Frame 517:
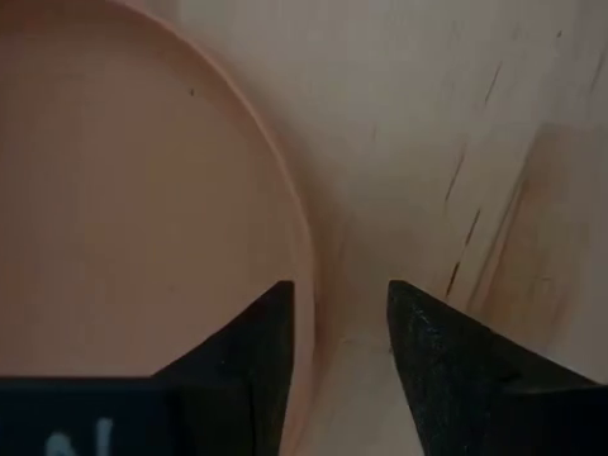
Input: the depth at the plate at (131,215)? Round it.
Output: It's about 13 centimeters away.
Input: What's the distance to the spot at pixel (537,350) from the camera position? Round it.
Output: Looks like 10 centimeters.
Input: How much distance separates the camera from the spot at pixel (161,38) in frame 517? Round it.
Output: Depth: 12 centimeters.
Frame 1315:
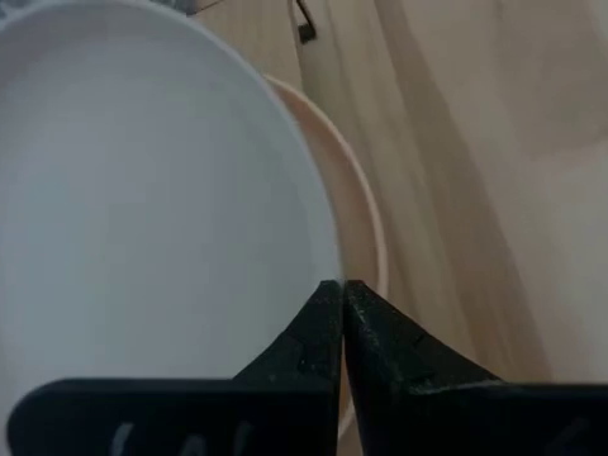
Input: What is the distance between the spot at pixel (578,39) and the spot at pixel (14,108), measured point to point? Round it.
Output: My estimate is 22 centimeters.
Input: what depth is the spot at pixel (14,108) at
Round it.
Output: Depth: 14 centimeters.
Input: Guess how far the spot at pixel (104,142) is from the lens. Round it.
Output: Around 14 centimeters.
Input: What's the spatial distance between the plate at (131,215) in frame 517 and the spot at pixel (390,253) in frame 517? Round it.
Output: Straight line: 8 centimeters.
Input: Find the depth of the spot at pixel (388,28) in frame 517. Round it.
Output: Roughly 10 centimeters from the viewpoint.
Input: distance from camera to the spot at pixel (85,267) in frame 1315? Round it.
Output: Maybe 15 centimeters.
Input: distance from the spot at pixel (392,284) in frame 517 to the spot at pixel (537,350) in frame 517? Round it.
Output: Somewhere around 4 centimeters.
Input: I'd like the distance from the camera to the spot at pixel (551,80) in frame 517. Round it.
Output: The depth is 10 centimeters.
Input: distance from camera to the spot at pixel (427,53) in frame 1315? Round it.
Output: Its depth is about 19 centimeters.
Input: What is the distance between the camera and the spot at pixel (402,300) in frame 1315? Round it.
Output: Around 18 centimeters.
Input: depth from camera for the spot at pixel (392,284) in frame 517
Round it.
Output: Close to 10 centimeters.
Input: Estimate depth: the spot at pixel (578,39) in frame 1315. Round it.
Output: Roughly 17 centimeters.
